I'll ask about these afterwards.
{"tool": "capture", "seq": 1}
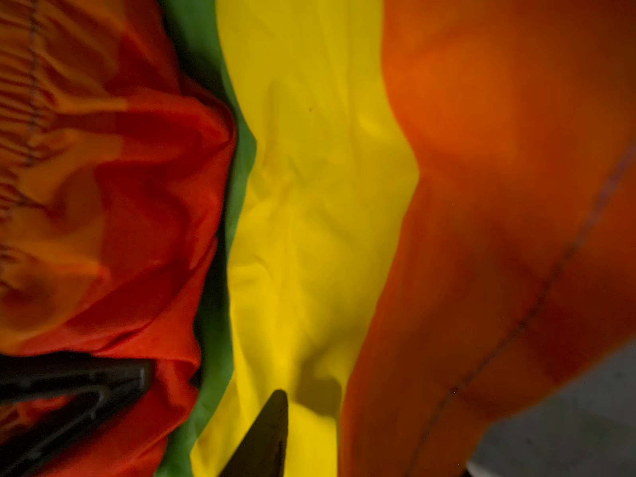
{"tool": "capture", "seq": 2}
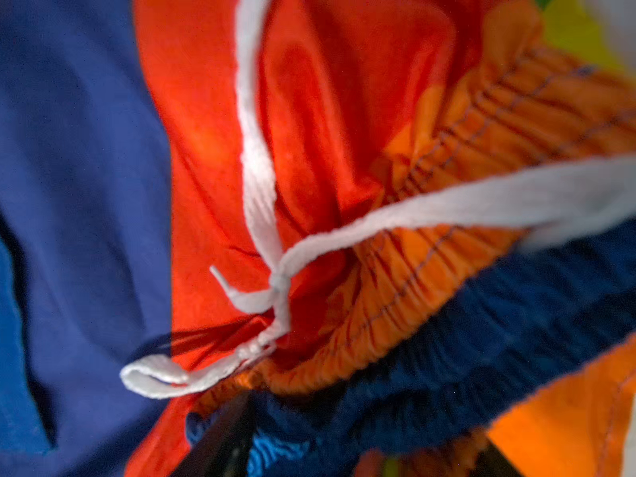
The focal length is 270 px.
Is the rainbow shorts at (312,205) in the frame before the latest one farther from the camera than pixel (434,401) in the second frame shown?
Yep
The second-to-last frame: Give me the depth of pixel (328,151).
Around 87 mm
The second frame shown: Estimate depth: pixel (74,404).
Around 126 mm
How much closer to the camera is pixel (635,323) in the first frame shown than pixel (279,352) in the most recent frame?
47 mm
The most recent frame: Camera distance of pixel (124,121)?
Around 91 mm
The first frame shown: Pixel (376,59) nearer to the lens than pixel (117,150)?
Yep
